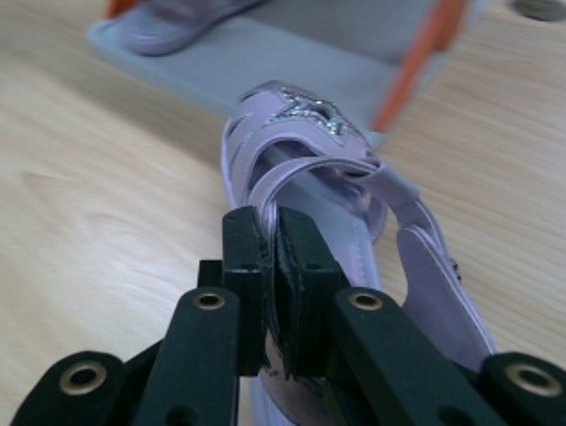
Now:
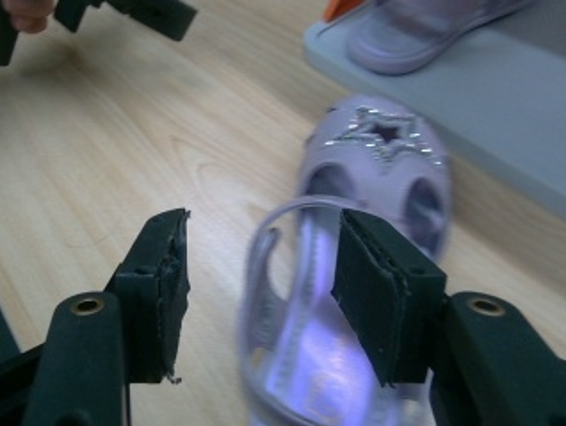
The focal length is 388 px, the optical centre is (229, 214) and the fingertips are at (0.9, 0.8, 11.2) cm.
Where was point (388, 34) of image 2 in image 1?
[148, 22]
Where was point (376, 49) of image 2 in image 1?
[140, 35]
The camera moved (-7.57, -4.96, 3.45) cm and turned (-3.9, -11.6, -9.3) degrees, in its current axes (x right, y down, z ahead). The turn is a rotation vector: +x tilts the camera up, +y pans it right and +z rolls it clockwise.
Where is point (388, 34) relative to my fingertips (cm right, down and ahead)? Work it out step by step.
Same point in image 1: (148, 22)
Lens distortion: small
Without the rotation = (148, 22) rotated by (3.9, 11.6, 9.3) degrees = (261, -14)
Shift in x = 261 - 388 = -127 px
Pixels from centre = 261 - 229 = 32 px
Depth = (focal length * move right - pixels from centre * move ahead) / shift = (388 * (-7.57) - 32 * 3.45) / (-127) = (-2937.16 - 110.4) / (-127) = -3047.56 / (-127) = 24.0 cm
Right of the camera: about 9.9 cm
Down from the camera: about -11.3 cm
Offset = (right, down, depth) - fingertips = (9.9, -11.3, 24.0) - (0.9, 0.8, 11.2) = (9.0, -12.1, 12.8) cm
Would the fingertips close on that exact spot? no
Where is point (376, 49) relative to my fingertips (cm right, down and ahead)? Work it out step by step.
Same point in image 1: (140, 35)
Lens distortion: small
Without the rotation = (140, 35) rotated by (3.9, 11.6, 9.3) degrees = (251, 0)
Shift in x = 251 - 376 = -125 px
Pixels from centre = 251 - 229 = 22 px
Depth = (focal length * move right - pixels from centre * move ahead) / shift = (388 * (-7.57) - 22 * 3.45) / (-125) = (-2937.16 - 75.9) / (-125) = -3013.06 / (-125) = 24.1 cm
Right of the camera = (x - centre x) * depth / focal length = (376 - 229) * 24.1 / 388 = 9.1 cm
Down from the camera = (y - centre y) * depth / focal length = (49 - 214) * 24.1 / 388 = -10.2 cm
Offset = (right, down, depth) - fingertips = (9.1, -10.2, 24.1) - (0.9, 0.8, 11.2) = (8.2, -11.0, 12.9) cm
Would the fingertips close on that exact spot? no
